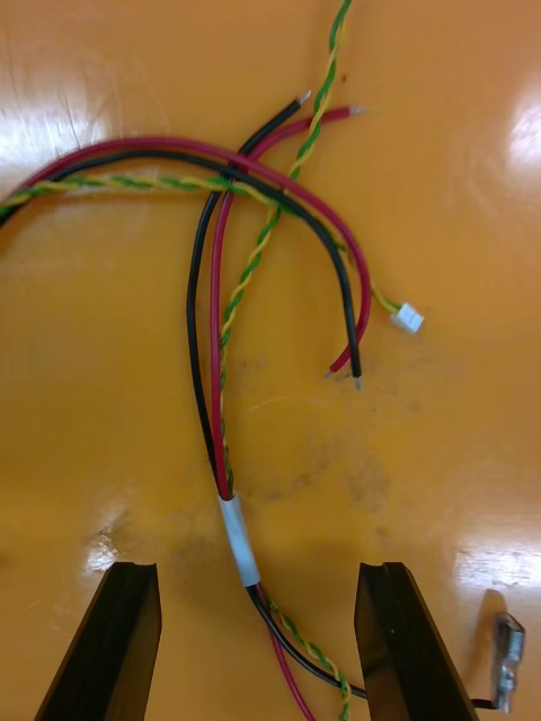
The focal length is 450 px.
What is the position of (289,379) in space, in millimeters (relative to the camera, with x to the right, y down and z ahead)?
(6, 4, 102)

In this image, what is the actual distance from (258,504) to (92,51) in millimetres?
105

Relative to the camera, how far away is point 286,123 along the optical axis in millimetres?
89

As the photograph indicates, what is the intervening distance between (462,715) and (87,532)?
0.09 meters

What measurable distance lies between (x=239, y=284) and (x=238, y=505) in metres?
0.05

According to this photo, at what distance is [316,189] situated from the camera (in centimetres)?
9.2

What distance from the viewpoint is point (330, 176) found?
3.59 inches

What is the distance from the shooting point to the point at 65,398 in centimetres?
10.6

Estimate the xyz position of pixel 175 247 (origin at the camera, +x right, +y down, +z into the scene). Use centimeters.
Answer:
(-1.9, -2.4, 9.6)

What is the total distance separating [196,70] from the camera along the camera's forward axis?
0.09 metres

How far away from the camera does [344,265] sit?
0.09 metres

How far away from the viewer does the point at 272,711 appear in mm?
126

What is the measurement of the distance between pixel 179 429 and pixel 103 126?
0.07 meters

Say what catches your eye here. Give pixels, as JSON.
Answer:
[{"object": "cables", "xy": [214, 338]}]

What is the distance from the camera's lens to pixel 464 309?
0.10 meters

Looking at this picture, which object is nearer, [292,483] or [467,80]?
[467,80]

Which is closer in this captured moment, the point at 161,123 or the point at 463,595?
the point at 161,123
